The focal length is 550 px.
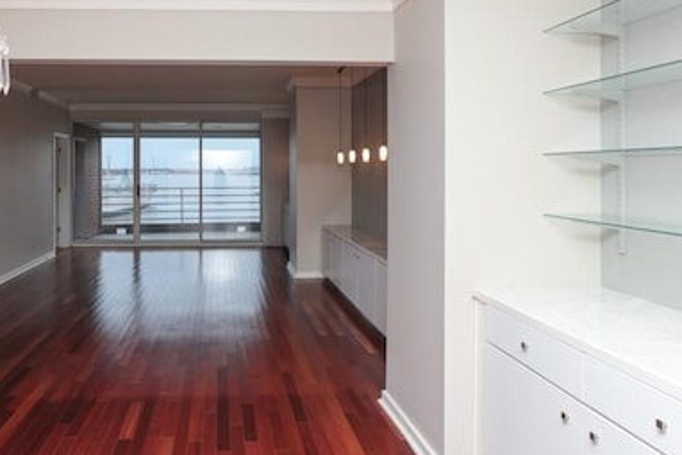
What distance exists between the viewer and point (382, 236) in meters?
6.23

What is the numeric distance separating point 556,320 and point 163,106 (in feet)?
29.3

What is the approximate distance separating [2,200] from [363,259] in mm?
4676

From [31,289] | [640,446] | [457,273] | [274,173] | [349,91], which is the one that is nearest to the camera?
[640,446]

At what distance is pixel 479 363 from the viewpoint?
2.77 metres

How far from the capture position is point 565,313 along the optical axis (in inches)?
92.7

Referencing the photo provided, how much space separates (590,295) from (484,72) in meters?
1.11

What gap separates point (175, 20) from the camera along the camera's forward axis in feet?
9.90

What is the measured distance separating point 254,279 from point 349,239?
1.86 metres

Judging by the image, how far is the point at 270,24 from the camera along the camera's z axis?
3.11 meters

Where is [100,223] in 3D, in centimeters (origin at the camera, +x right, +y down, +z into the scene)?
(-482, -7, 1049)

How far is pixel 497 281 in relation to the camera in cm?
279

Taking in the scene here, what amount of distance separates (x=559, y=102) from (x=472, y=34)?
53 centimetres

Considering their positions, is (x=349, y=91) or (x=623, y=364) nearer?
(x=623, y=364)

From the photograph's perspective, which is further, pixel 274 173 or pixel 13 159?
pixel 274 173

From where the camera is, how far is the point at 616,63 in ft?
8.79

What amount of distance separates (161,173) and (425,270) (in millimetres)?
8649

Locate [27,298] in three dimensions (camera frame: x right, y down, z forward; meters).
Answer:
(-3.57, 0.82, 5.90)

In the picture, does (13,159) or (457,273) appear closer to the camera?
(457,273)

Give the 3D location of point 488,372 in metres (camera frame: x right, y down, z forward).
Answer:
(0.65, 0.64, 2.69)

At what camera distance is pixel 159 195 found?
417 inches

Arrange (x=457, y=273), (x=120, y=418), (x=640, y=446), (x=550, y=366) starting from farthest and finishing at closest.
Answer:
1. (x=120, y=418)
2. (x=457, y=273)
3. (x=550, y=366)
4. (x=640, y=446)

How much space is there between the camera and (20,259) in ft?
23.7
